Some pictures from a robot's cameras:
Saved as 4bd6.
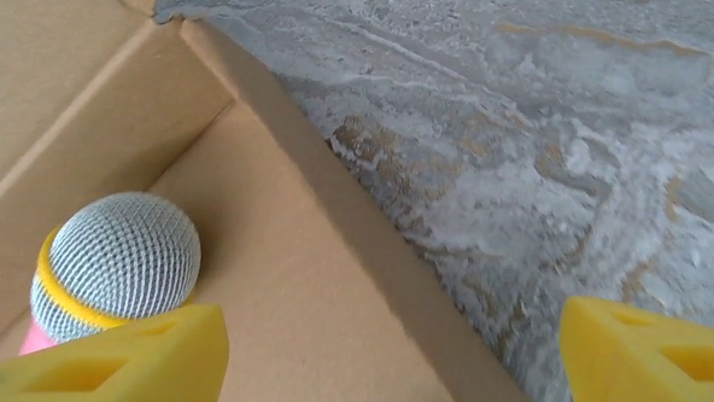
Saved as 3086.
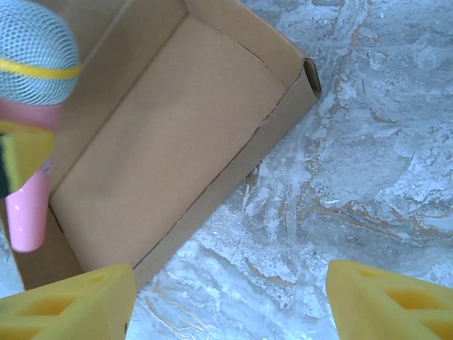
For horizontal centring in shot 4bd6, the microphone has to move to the right.
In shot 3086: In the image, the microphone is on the left.
